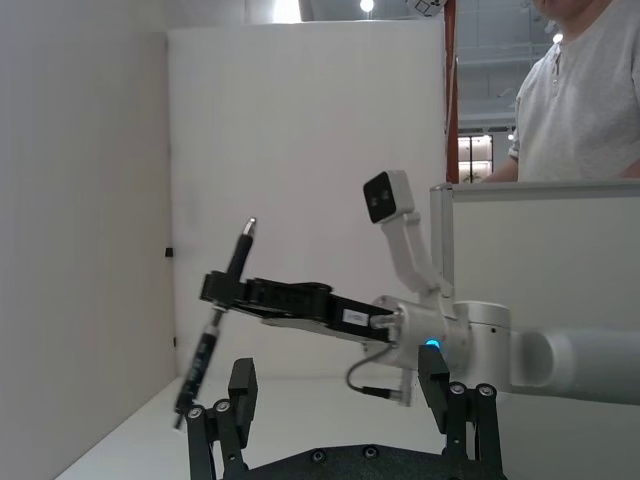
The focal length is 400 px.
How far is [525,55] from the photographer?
3.399 meters

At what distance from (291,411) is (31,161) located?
1.720ft

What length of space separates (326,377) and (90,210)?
52.7 cm

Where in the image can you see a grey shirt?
(585, 90)

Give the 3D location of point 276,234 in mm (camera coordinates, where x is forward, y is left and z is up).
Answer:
(761, 87, -1)

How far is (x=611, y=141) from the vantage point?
2.135 ft

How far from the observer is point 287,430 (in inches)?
23.82

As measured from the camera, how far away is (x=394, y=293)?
76.1cm

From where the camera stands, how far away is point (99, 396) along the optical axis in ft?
1.846

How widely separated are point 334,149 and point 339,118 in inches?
2.30

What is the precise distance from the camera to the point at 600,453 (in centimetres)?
69.6

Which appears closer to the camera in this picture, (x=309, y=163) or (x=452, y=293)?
(x=452, y=293)

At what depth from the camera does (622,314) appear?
64.8 cm

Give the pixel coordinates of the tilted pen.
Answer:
[205, 345]

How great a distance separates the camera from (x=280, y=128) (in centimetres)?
74.4

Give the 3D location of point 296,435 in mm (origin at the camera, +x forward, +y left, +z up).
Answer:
(594, 38, -305)

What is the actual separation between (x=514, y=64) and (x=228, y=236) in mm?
3627

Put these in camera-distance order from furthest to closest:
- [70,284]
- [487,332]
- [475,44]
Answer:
[475,44] → [70,284] → [487,332]

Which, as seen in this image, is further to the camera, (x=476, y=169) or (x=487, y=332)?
(x=476, y=169)
